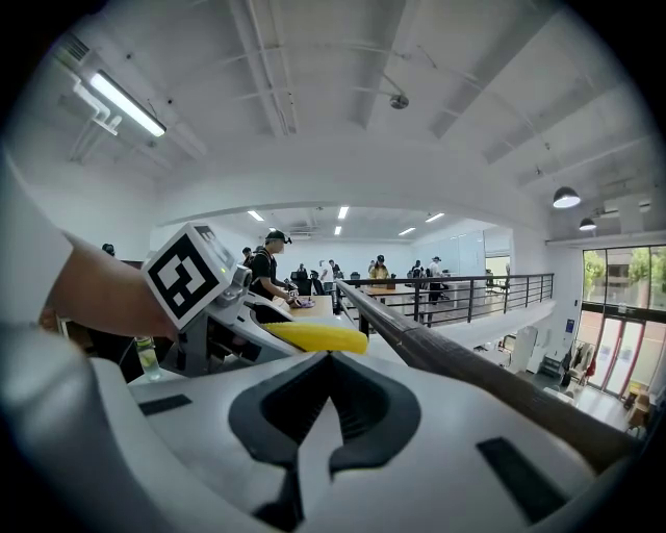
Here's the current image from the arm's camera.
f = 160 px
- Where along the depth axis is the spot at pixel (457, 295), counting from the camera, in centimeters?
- The camera is 375.8 centimeters from the spot at pixel (457, 295).
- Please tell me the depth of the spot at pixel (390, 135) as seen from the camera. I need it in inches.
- About 81.6 inches from the camera.
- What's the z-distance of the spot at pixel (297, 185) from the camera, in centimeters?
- 201.5 centimeters from the camera.
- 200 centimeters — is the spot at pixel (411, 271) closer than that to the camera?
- No
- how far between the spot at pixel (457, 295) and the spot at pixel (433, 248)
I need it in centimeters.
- It comes to 181.9 centimeters.
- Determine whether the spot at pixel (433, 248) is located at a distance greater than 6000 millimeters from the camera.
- No
